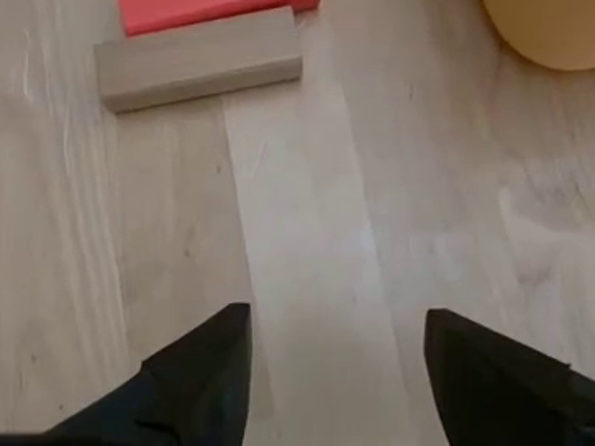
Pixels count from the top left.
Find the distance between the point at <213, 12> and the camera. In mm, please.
approximately 203 mm
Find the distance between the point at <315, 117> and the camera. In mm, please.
approximately 204 mm
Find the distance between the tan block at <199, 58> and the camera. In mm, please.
approximately 200 mm
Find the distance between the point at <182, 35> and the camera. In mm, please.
approximately 201 mm
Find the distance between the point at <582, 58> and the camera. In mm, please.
approximately 186 mm
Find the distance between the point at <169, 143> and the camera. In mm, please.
approximately 203 mm
